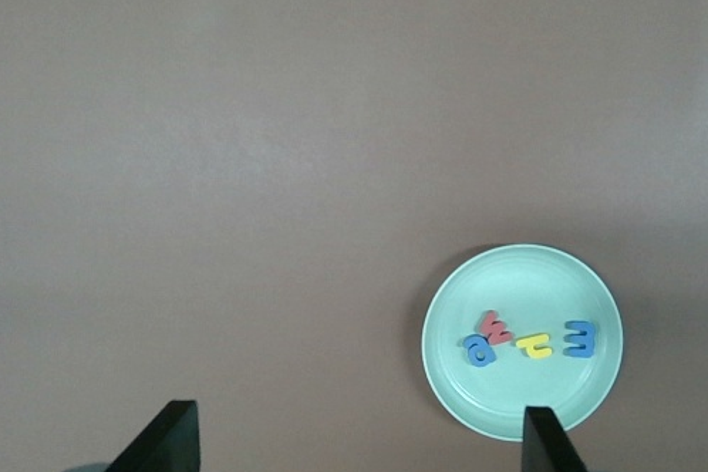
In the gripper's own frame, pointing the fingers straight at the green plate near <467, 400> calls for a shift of 8.2 cm right and 15.2 cm down.
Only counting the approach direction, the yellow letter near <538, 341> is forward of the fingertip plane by 39.1 cm.
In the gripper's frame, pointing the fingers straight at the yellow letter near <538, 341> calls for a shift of 15.4 cm right and 9.1 cm down.
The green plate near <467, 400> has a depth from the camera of 56.4 cm.
